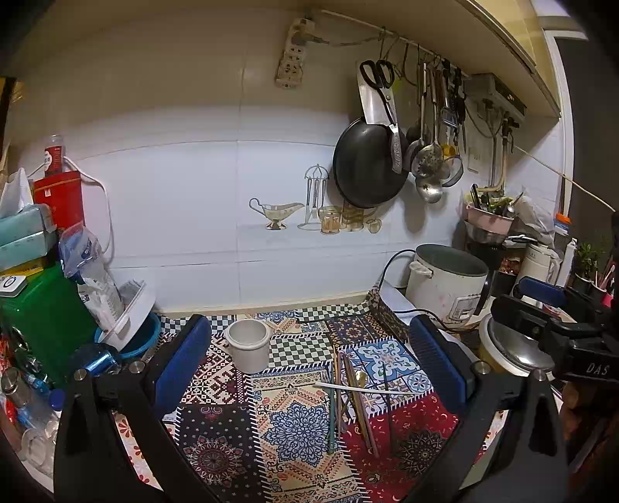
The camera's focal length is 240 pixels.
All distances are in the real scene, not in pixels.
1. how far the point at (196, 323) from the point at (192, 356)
1.7 centimeters or so.
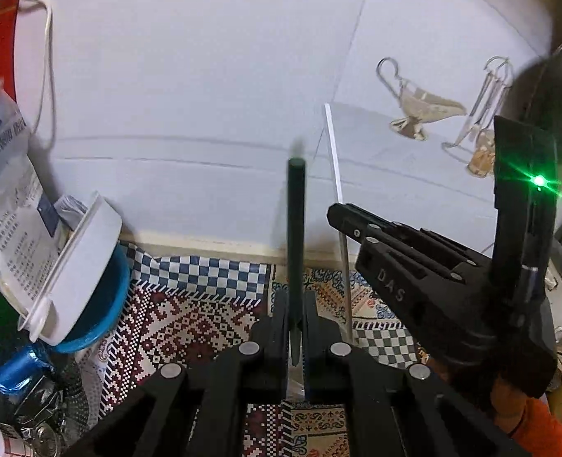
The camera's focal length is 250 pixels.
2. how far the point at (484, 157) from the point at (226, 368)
39.7 centimeters or so.
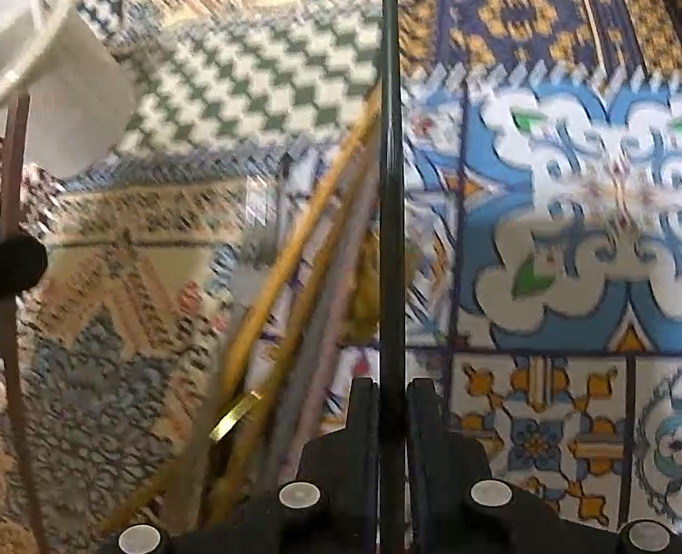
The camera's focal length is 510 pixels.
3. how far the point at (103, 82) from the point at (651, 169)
30.1 centimeters or so.
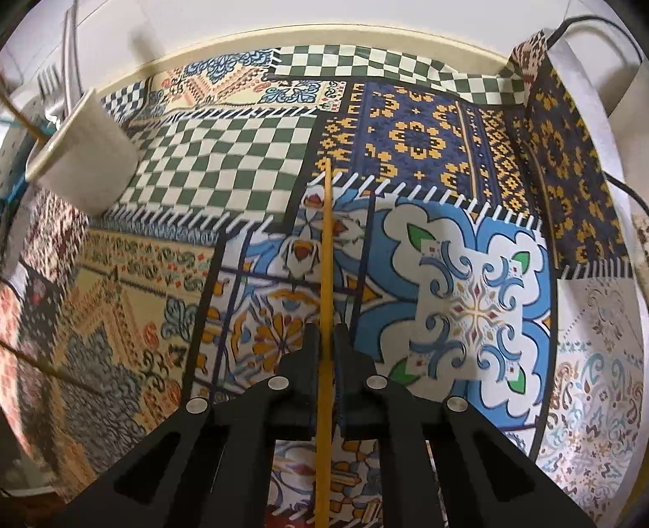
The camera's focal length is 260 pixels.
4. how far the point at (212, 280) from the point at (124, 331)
8.1 centimeters or so.
